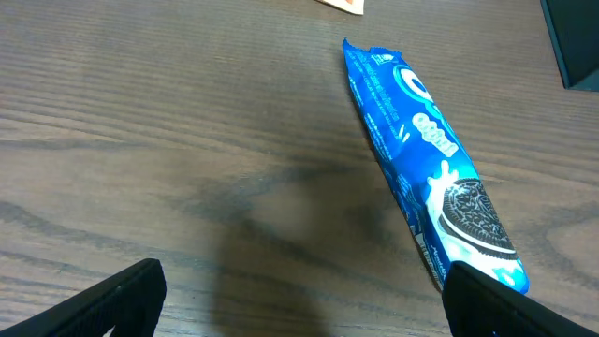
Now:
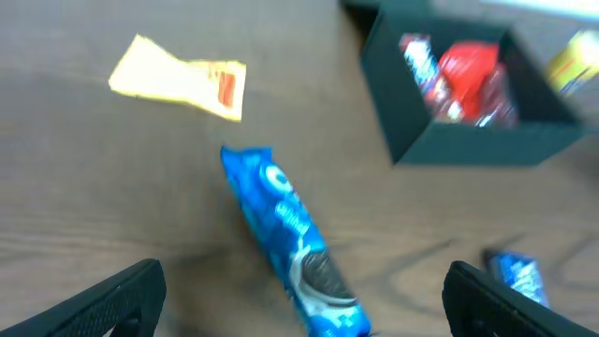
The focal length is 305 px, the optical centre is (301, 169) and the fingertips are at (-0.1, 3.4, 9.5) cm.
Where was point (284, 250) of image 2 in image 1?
[421, 172]
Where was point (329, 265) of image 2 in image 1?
[484, 201]
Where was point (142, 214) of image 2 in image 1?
[246, 116]
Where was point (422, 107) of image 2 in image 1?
out of view
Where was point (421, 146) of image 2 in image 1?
out of view
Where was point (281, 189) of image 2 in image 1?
[420, 96]
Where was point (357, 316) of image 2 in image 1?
[519, 273]
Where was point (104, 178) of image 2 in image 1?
[202, 71]
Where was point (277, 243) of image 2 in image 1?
[411, 163]
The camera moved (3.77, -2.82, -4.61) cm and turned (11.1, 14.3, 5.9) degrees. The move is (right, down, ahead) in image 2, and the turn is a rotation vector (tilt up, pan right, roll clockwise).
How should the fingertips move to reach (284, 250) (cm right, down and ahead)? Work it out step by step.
In image 1: (421, 172)
Lens distortion: small
Corrected for the turn = (421, 172) rotated by (-11.1, -14.3, -5.9) degrees = (343, 222)
Parallax in x = 343 - 284 = 59 px
Pixels from centre = 343 - 301 = 42 px
Depth = (focal length * move right - pixels from centre * move ahead) / parallax = (305 * 3.77 - 42 * (-4.61)) / 59 = (1149.85 - (-193.62)) / 59 = 1343.47 / 59 = 22.8 cm
Right of the camera = (x - centre x) * depth / focal length = (284 - 301) * 22.8 / 305 = -1.3 cm
Down from the camera = (y - centre y) * depth / focal length = (250 - 169) * 22.8 / 305 = 6.1 cm
Offset = (right, down, depth) - fingertips = (-1.3, 6.1, 22.8) - (-0.1, 3.4, 9.5) = (-1.2, 2.7, 13.3) cm
Between the fingers? no
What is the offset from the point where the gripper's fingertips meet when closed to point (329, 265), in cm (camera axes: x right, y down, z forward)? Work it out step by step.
In image 1: (484, 201)
Lens distortion: small
Corrected for the turn = (484, 201) rotated by (-11.1, -14.3, -5.9) degrees = (401, 242)
Parallax in x = 401 - 329 = 72 px
Pixels from centre = 401 - 301 = 100 px
Depth = (focal length * move right - pixels from centre * move ahead) / parallax = (305 * 3.77 - 100 * (-4.61)) / 72 = (1149.85 - (-461)) / 72 = 1610.85 / 72 = 22.4 cm
Right of the camera = (x - centre x) * depth / focal length = (329 - 301) * 22.4 / 305 = 2.1 cm
Down from the camera = (y - centre y) * depth / focal length = (265 - 169) * 22.4 / 305 = 7.1 cm
Offset = (right, down, depth) - fingertips = (2.1, 7.1, 22.4) - (-0.1, 3.4, 9.5) = (2.2, 3.7, 12.9) cm
Between the fingers? no
